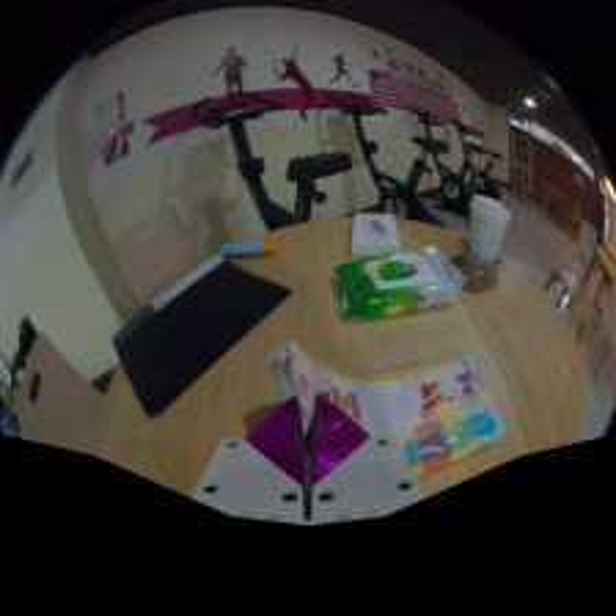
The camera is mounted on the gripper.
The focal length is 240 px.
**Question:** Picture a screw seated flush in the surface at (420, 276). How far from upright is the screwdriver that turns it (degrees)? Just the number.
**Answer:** 3

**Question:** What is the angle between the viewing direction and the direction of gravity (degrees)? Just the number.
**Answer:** 48

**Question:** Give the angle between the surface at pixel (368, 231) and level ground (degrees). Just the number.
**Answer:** 2

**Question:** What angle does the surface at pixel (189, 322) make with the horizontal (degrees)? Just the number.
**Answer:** 3

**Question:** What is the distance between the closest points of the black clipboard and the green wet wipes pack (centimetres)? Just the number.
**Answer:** 8.2

